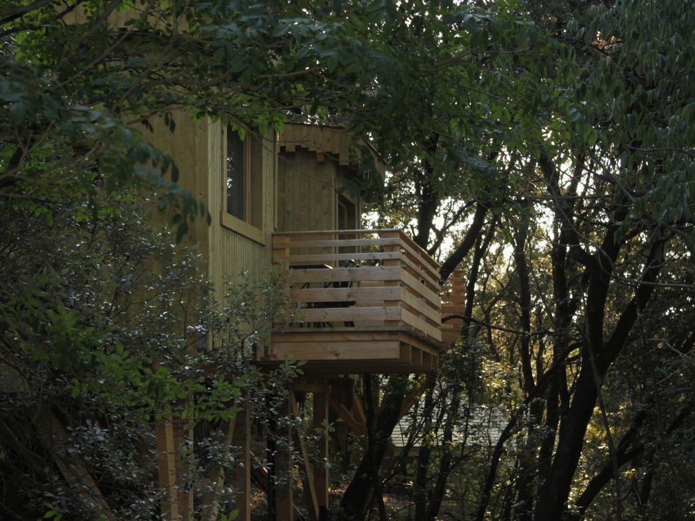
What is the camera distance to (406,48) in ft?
20.1

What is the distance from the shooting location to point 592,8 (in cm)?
1139

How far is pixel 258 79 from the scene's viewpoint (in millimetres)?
5919

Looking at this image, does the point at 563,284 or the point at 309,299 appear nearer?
the point at 309,299

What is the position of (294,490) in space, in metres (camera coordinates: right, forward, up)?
(-0.98, 18.63, -4.28)

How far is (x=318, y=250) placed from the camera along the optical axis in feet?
47.8

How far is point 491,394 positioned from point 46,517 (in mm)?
12024

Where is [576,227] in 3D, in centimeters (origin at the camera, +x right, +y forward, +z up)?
(430, 1876, 62)

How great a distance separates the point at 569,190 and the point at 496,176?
12.9 metres

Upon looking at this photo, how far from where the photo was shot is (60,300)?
636 cm

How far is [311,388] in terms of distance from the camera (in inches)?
568

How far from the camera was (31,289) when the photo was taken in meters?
4.90

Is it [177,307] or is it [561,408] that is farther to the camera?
[561,408]

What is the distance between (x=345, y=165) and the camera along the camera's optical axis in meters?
14.8

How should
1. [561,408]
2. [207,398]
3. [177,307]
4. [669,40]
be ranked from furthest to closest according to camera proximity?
[561,408] > [669,40] > [177,307] > [207,398]

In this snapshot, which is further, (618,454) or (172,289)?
(618,454)

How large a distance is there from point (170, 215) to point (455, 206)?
15469 mm

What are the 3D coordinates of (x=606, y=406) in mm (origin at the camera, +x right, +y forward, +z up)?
(6422, 24803, -3628)

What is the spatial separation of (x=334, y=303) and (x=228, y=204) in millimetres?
2369

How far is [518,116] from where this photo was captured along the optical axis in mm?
6604

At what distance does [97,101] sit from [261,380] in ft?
13.2

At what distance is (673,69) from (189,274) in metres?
5.25

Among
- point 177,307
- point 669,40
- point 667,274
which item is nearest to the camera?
point 177,307
